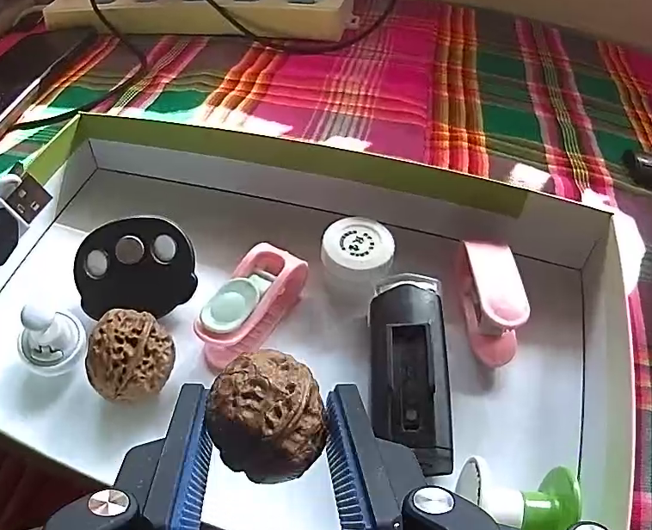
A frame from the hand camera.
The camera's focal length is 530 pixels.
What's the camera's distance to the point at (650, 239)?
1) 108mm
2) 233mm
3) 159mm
2

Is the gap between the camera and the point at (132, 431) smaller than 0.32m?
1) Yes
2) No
1

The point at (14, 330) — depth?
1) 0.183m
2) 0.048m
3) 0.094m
1

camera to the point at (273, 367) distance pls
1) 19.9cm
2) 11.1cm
2

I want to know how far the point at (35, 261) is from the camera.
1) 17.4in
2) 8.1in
2

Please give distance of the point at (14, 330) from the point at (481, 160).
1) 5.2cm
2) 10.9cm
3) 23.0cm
3

